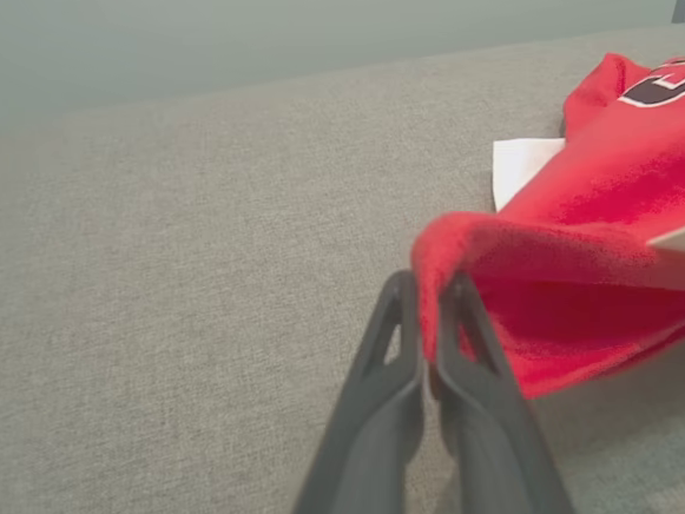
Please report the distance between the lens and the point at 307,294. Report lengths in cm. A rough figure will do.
about 24 centimetres
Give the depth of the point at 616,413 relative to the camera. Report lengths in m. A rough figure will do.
about 0.19 metres
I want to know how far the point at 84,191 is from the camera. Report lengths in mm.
about 327 millimetres
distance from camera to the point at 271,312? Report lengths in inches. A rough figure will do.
about 9 inches
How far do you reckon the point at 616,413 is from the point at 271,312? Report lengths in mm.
about 133 millimetres
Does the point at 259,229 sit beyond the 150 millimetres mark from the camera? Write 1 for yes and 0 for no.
1
